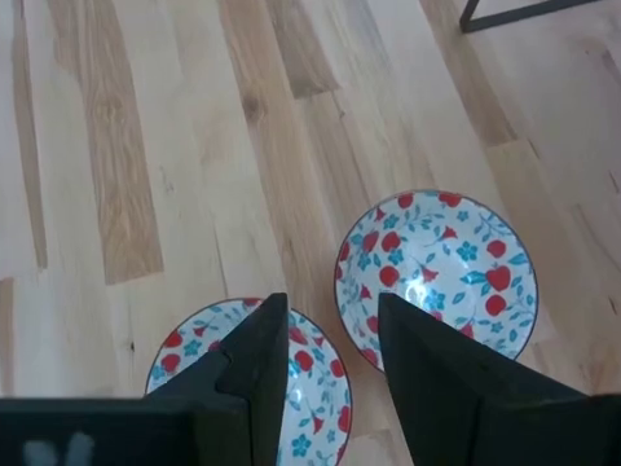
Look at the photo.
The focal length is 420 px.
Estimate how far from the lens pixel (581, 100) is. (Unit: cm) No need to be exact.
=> Approximately 35cm.
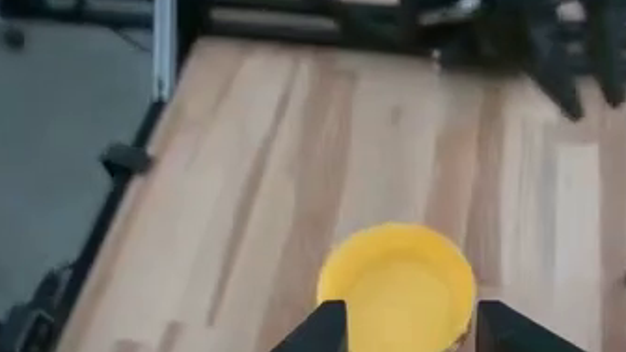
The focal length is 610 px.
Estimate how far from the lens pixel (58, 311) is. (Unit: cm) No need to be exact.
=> Approximately 59cm.
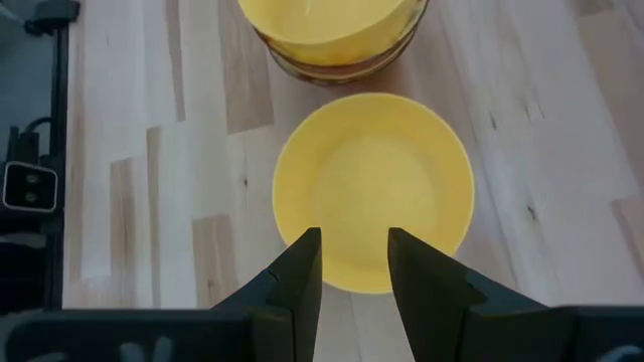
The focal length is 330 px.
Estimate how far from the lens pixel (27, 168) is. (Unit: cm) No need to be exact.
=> Approximately 30cm.
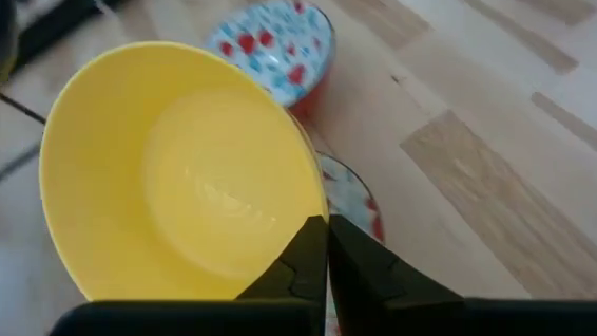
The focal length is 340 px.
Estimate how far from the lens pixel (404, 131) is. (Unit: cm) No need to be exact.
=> Approximately 26cm.
